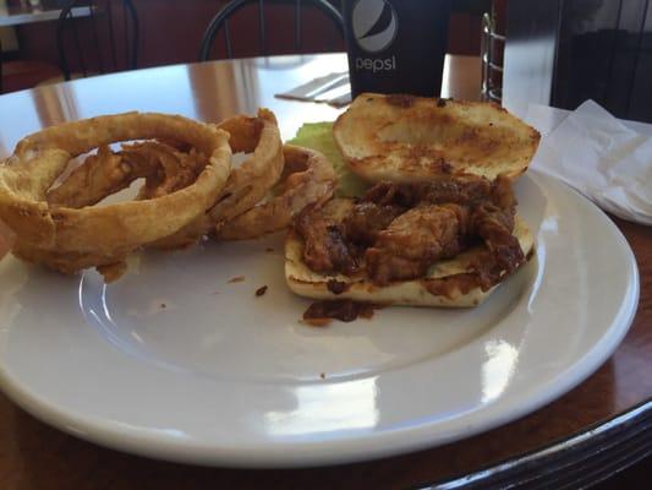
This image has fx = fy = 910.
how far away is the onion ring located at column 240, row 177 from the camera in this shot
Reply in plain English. Roughly 44.9 centimetres from the viewpoint.
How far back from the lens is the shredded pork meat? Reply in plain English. Roughly 41.2 centimetres from the viewpoint.
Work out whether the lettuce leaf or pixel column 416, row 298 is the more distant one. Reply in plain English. The lettuce leaf is more distant.
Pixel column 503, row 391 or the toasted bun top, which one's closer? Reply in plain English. The closer one is pixel column 503, row 391.
